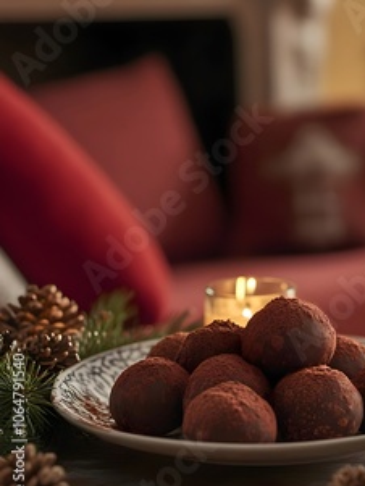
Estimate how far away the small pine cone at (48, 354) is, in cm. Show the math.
Edge pixels: (24, 351), (78, 351)
Actual size ~ 2.7 cm
Size in the image = 78 - 24 = 54 px
Focal length ~ 1770 px
Distance from the camera = focal length * actual size / size in the image = 1770 * 2.7 / 54 = 88.5 cm
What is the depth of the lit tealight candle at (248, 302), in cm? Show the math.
Edge pixels: (204, 292), (295, 296)
Actual size ~ 4.9 cm
Size in the image = sqrt((295 - 204)**2 + (296 - 292)**2) = 91 px
Distance from the camera = focal length * actual size / size in the image = 1770 * 4.9 / 91 = 95.3 cm
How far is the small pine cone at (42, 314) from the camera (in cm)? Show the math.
Edge pixels: (0, 319), (84, 314)
Actual size ~ 4.4 cm
Size in the image = sqrt((84 - 0)**2 + (319 - 314)**2) = 84 px
Distance from the camera = focal length * actual size / size in the image = 1770 * 4.4 / 84 = 92.7 cm
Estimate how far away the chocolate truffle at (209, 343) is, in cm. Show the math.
Edge pixels: (176, 356), (243, 329)
Actual size ~ 3.5 cm
Size in the image = sqrt((243 - 176)**2 + (356 - 329)**2) = 72 px
Distance from the camera = focal length * actual size / size in the image = 1770 * 3.5 / 72 = 86.0 cm
